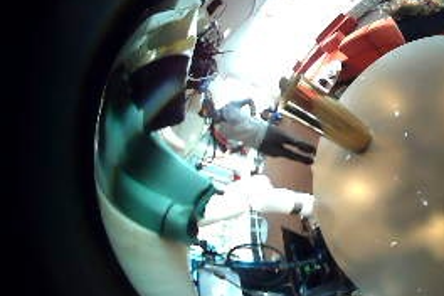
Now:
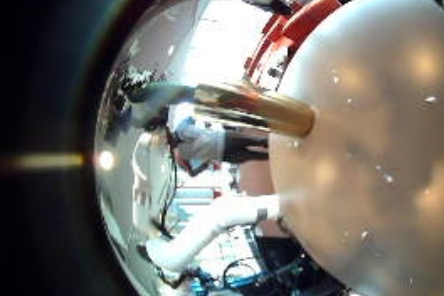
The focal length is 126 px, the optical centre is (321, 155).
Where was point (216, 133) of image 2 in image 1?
[259, 123]
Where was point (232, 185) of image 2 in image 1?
[253, 174]
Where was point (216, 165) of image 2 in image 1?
[243, 151]
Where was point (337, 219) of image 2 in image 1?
[369, 230]
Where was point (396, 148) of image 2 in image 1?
[433, 184]
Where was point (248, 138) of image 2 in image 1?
[287, 137]
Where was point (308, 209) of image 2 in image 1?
[343, 216]
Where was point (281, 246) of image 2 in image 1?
[298, 243]
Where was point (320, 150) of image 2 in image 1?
[369, 170]
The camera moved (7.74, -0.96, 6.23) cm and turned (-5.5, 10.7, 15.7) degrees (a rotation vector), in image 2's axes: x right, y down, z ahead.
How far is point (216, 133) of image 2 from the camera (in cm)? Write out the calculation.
Match in image 1: (259, 123)
Lens distortion: too large to triangulate
Depth by eye ≈ 101.3 cm
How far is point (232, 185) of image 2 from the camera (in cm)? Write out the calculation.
Match in image 1: (253, 174)
Lens distortion: too large to triangulate
Depth by eye ≈ 378.1 cm
